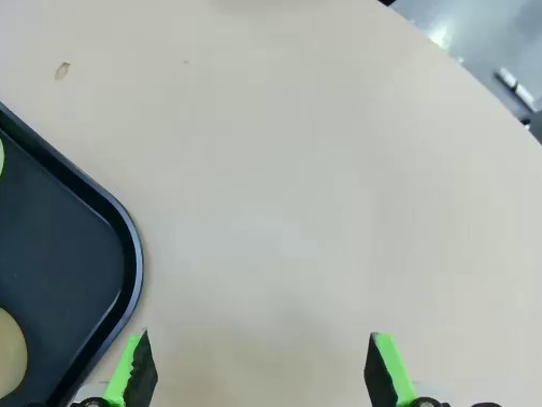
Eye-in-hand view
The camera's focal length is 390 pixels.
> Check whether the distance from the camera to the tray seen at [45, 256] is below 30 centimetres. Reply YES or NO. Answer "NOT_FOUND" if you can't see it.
YES
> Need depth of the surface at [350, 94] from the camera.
29.6 centimetres
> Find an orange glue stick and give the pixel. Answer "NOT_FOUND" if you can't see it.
NOT_FOUND
